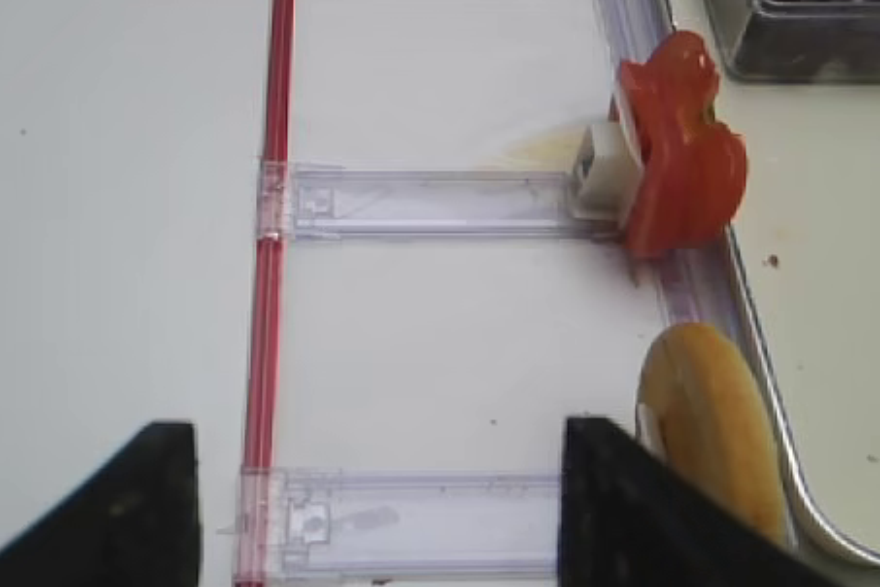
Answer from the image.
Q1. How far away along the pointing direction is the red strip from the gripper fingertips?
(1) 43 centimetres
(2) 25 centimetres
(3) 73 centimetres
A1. 2

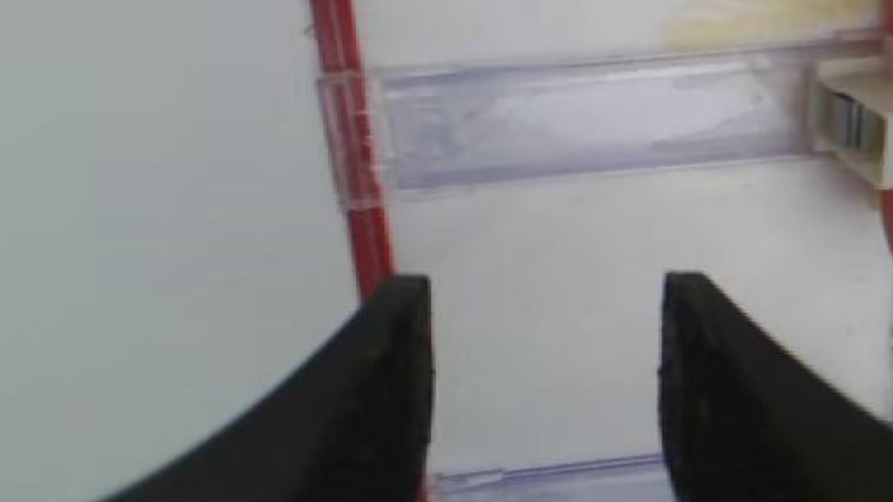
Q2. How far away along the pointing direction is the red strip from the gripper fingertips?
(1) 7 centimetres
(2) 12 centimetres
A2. 2

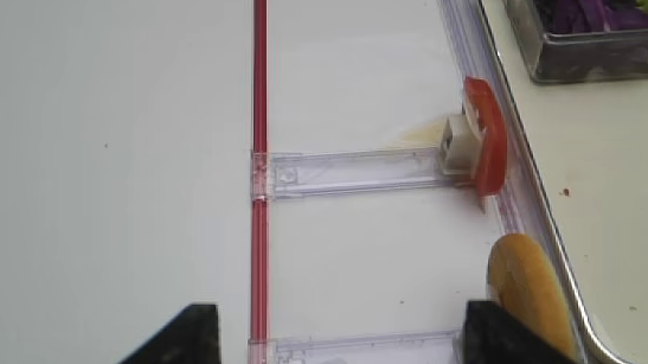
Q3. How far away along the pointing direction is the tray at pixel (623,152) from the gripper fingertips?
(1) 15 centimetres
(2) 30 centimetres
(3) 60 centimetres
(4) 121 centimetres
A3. 2

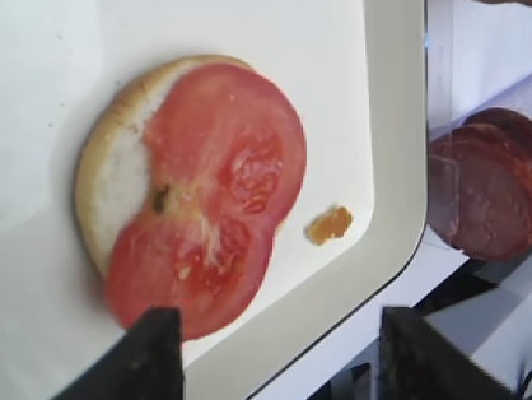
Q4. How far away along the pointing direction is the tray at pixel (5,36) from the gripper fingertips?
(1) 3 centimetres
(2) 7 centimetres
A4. 2

